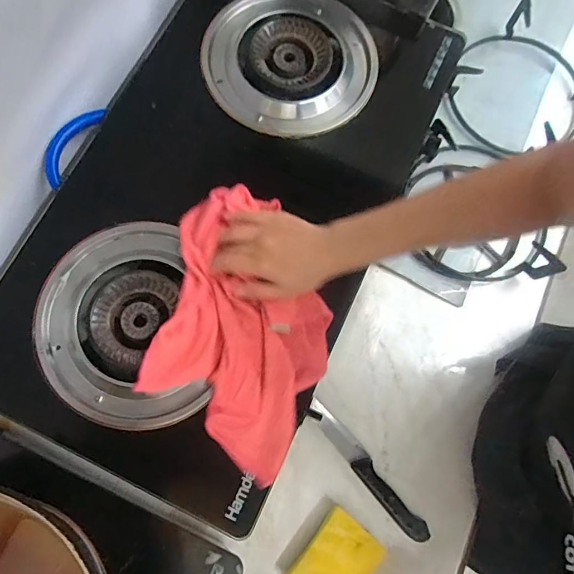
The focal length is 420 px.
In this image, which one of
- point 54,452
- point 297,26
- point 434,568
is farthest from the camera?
point 297,26

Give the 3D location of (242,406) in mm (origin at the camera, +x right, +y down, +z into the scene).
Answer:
(-49, 127, 437)

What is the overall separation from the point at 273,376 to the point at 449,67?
1.678ft

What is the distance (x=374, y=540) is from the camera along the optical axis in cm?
48.5

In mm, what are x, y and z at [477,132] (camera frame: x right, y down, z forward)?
(276, -226, 671)

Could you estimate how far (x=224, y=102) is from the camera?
1.802 ft

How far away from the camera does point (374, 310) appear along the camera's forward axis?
1.932ft

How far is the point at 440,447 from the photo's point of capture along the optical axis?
1.788 ft

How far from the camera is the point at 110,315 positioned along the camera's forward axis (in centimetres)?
45.3

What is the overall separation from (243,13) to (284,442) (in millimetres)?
539

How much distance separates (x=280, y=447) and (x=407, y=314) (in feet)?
0.88

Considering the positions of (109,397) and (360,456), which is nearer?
(109,397)

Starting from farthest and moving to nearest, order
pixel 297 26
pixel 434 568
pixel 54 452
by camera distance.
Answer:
pixel 297 26 → pixel 434 568 → pixel 54 452

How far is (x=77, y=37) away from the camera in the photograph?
76.2cm

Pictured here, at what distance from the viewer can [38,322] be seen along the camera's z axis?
446 millimetres

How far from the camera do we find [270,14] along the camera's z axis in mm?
577

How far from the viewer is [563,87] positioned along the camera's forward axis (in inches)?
28.62

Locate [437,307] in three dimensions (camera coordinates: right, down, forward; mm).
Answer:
(201, 30, 604)

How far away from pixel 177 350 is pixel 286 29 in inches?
17.43

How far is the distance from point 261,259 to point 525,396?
0.29 metres

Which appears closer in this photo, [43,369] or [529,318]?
[43,369]

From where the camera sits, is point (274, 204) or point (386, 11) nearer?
point (274, 204)

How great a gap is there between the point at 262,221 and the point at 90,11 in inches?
24.42
